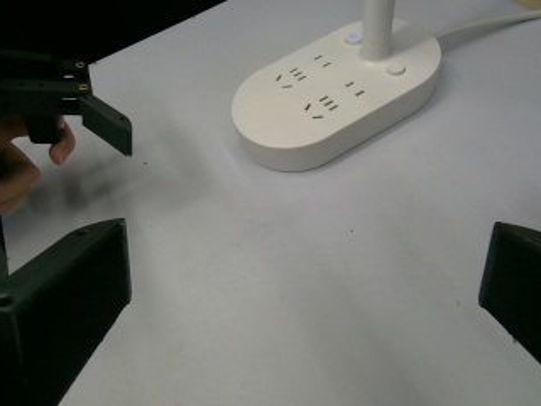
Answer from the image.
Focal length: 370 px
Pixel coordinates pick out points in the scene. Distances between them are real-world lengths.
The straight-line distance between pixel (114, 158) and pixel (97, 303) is 284 millimetres.
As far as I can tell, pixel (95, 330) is 75 millimetres from the camera.
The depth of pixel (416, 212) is 249 millimetres.
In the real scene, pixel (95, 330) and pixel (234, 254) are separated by 184 millimetres, point to point.
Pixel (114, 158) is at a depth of 332 millimetres.
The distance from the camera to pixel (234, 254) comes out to 258 millimetres.
